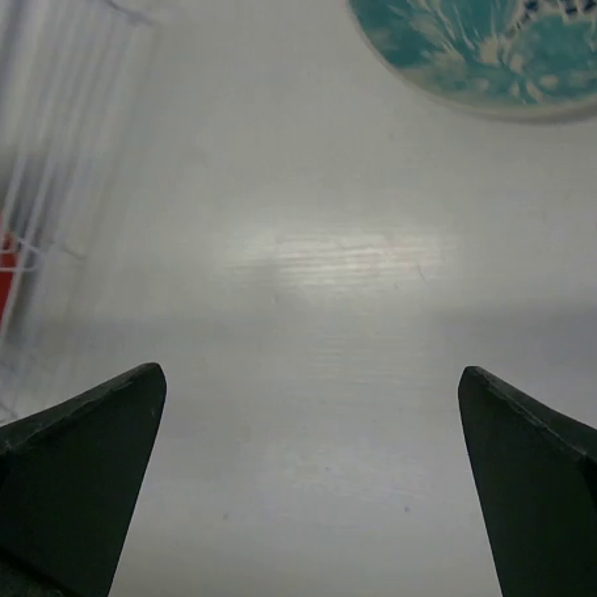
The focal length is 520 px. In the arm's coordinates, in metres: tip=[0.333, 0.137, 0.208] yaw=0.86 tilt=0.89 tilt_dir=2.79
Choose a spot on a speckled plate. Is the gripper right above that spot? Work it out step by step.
Speckled plate: pixel (503, 58)
Going straight down, the gripper lands at: (442, 325)
Error right in the image ≈ 0.036 m
Error up in the image ≈ 0.151 m
Image right, in the arm's axes = (cos(yaw), sin(yaw)) = (cos(0.86), sin(0.86)) = (0.652, 0.758)
Image up, in the arm's axes = (-sin(yaw), cos(yaw)) = (-0.758, 0.652)
Move = error right * image right + error up * image up = 0.036 * (0.652, 0.758) + 0.151 * (-0.758, 0.652) = (-0.091, 0.126) m
Goal = tip + move = (0.333, 0.137) + (-0.091, 0.126) = (0.242, 0.263) m
Length of the move = sqrt((-0.091)^2 + 0.126^2) = 0.155 m
Lined up (within 0.02 m)? 0.155 >= 0.02, so no
